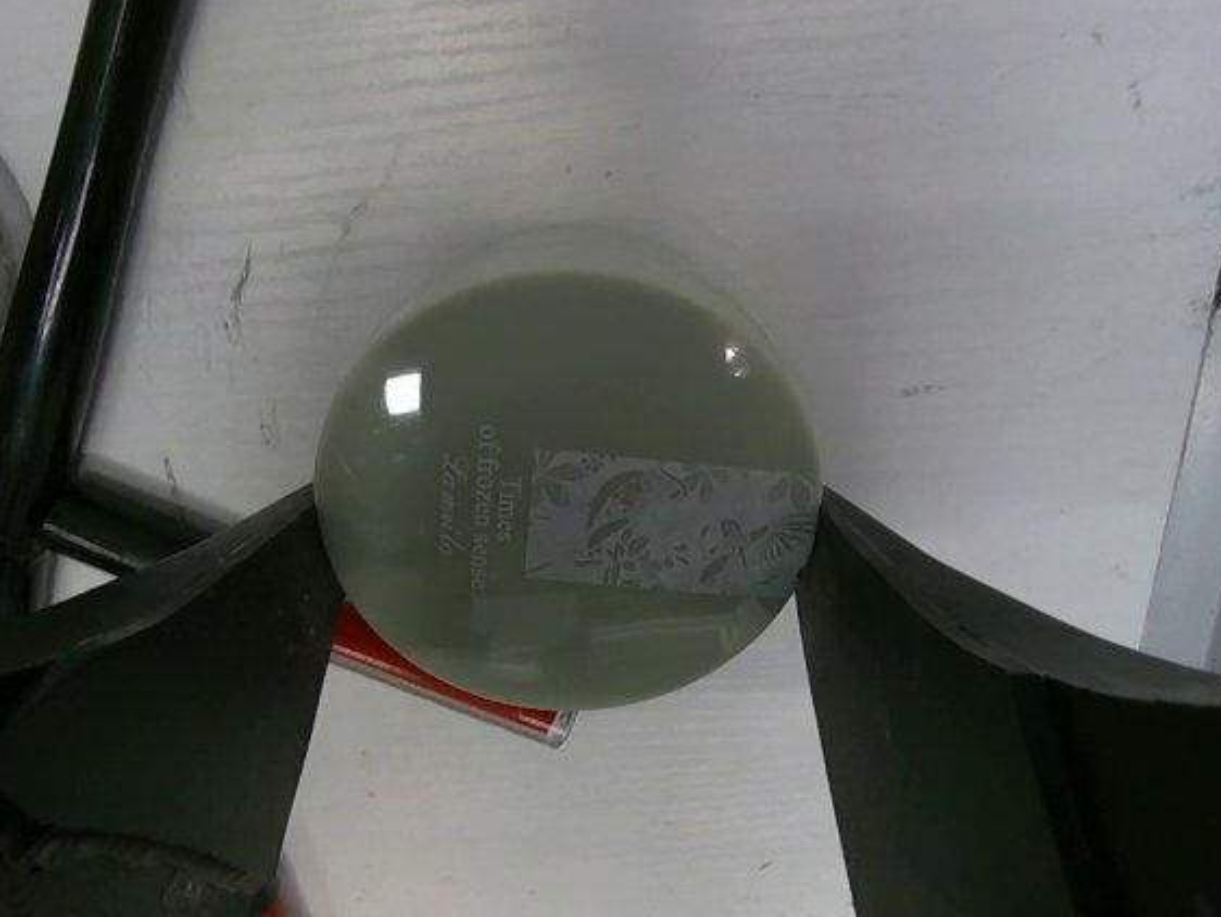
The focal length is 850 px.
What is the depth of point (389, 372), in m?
0.117
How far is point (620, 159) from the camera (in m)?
0.134
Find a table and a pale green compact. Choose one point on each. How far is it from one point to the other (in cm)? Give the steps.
Table: pixel (783, 92), depth: about 13.0 cm
Pale green compact: pixel (565, 461), depth: about 12.1 cm
Difference across the image: about 6.5 cm
Depth difference = 13.0 - 12.1 = 0.9 cm
Straight-line distance = sqrt(difference across the image^2 + depth difference^2) = sqrt(6.5^2 + 0.9^2) = 6.6 cm
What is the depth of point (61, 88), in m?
0.130
